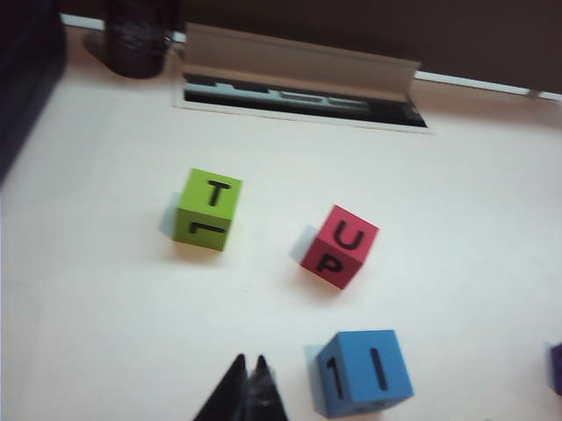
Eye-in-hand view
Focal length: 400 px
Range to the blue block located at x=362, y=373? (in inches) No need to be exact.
Around 11 inches.
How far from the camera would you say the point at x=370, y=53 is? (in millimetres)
That's 618 millimetres.
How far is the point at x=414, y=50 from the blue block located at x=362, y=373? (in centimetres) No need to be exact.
roughly 55 centimetres
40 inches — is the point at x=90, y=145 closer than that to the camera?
yes
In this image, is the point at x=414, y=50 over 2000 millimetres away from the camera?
no
